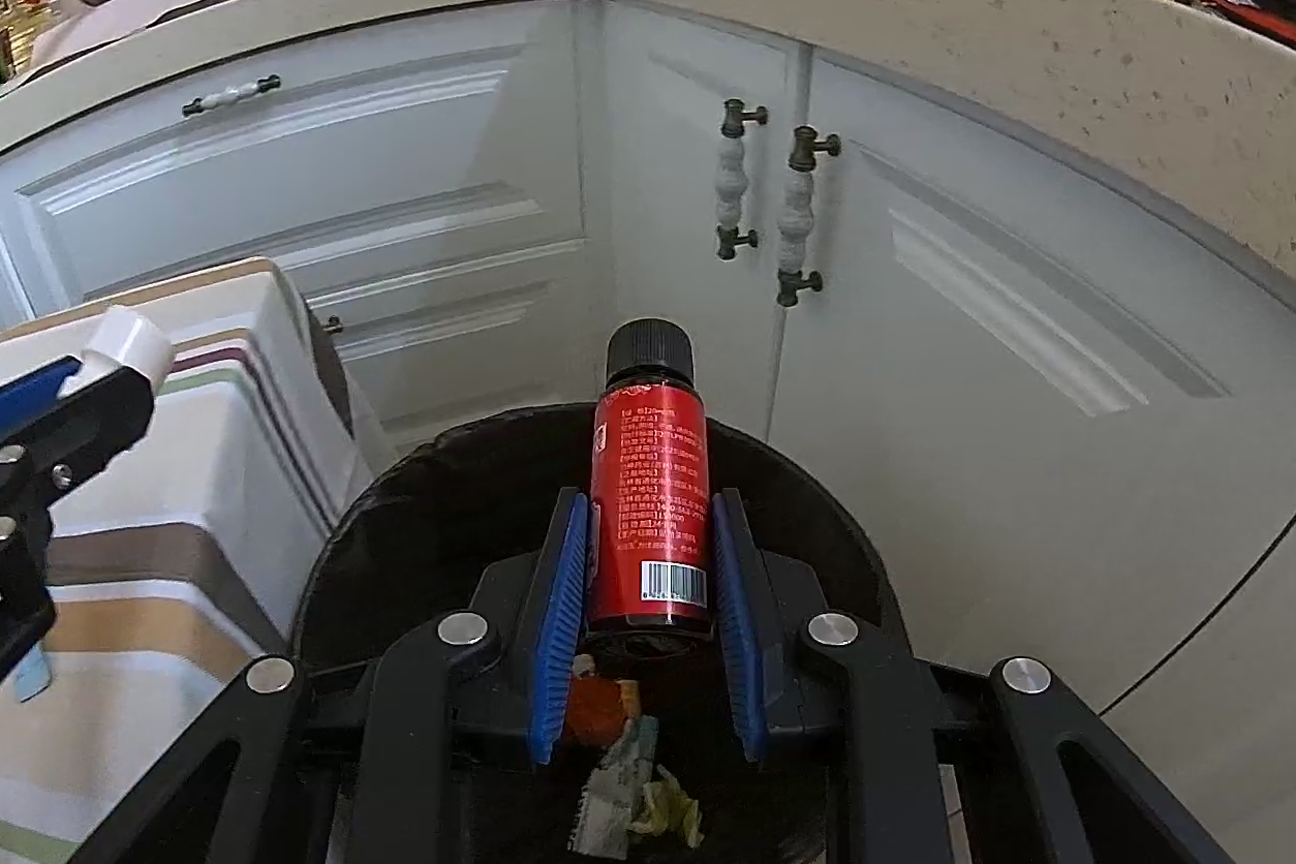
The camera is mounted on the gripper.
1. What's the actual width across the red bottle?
0.023 metres
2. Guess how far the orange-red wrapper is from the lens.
0.343 metres
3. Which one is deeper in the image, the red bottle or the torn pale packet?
the torn pale packet
